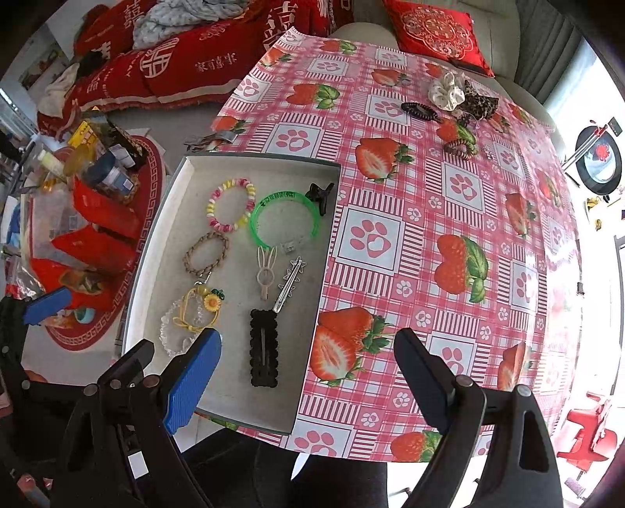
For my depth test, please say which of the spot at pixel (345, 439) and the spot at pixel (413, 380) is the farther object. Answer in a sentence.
The spot at pixel (345, 439) sits farther back.
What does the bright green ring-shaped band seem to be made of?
It seems to be made of plastic or rubber.
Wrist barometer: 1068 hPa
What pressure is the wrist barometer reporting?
The wrist barometer is reporting 1068 hPa.
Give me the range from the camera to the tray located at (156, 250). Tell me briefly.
Close to 26 centimetres.
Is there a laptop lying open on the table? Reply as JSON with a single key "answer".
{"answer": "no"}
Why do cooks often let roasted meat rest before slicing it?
Resting helps the meat keep more of its juices when it is cut.
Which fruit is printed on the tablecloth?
Strawberries
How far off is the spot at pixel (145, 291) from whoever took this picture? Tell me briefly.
Looks like 24 centimetres.
